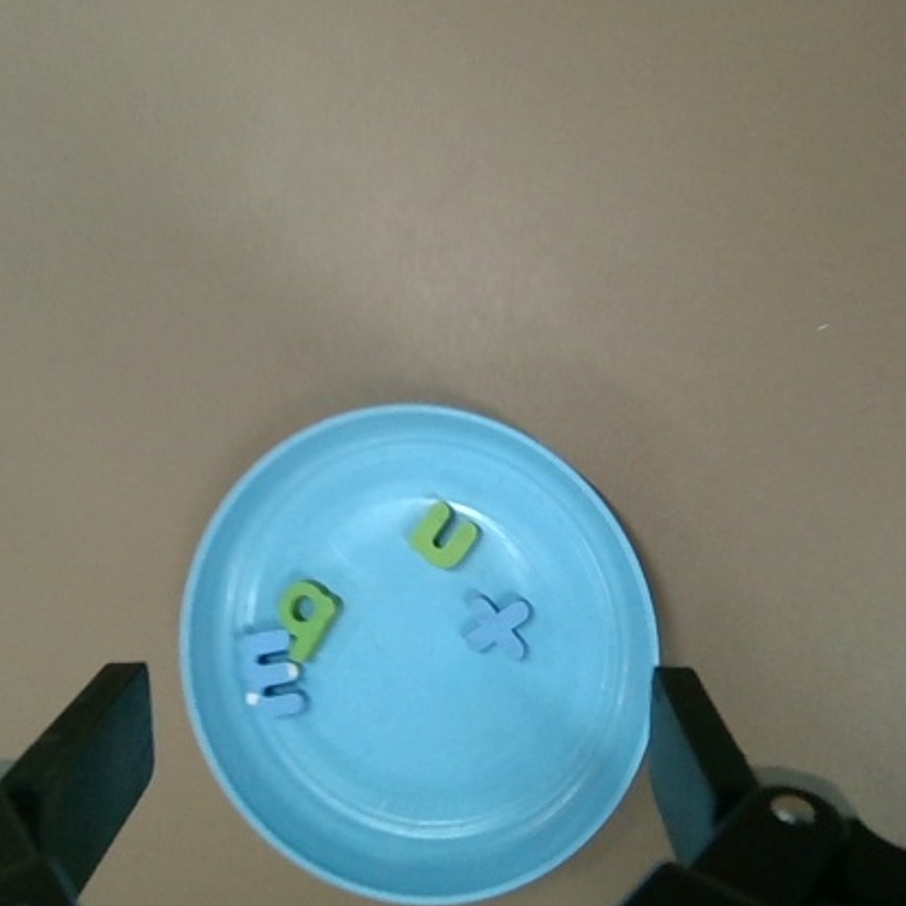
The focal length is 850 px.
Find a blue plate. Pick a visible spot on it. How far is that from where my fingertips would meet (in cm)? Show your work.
Where the fingertips would meet: pixel (400, 713), depth ≈ 16.4 cm
Blue plate: pixel (462, 745), depth ≈ 35.5 cm
Forward = object depth − fingertip depth = 35.5 − 16.4 = 19.1 cm
Right of the fingertips ≈ 1.4 cm
Down from the fingertips ≈ 8.6 cm
Distance = √(forward² + right² + down²) = √(19.1² + 1.4² + 8.6²) = 21.0 cm
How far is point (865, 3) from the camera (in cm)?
35.0
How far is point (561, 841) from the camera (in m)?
0.329
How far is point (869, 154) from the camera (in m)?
0.345
